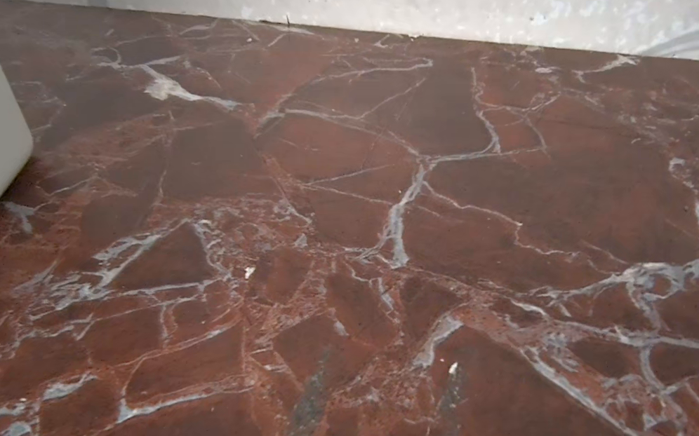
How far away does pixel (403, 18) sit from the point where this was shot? About 42.7 centimetres.
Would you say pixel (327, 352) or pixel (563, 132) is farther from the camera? Pixel (563, 132).
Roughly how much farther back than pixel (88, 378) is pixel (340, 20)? About 24.9 centimetres.
